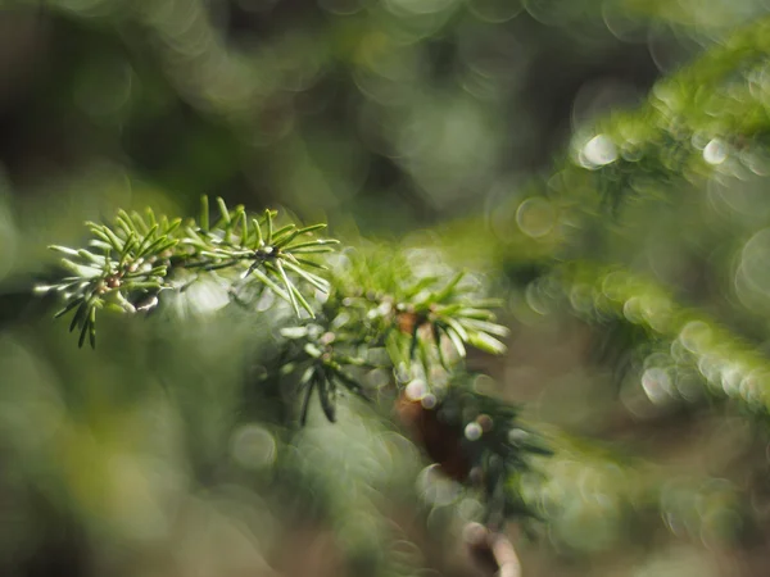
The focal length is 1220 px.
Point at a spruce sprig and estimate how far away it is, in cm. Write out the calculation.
Location: (180, 248)
Edge pixels: (36, 289), (336, 242)
Apparent size = sqrt((336 - 36)^2 + (289 - 242)^2) = 304 px
True size ≈ 7.0 cm
Distance from the camera = focal length * true size / apparent size = 1220 * 7.0 / 304 = 28.1 cm
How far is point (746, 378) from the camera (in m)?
0.350
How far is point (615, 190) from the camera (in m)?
0.354
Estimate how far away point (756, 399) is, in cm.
34.3
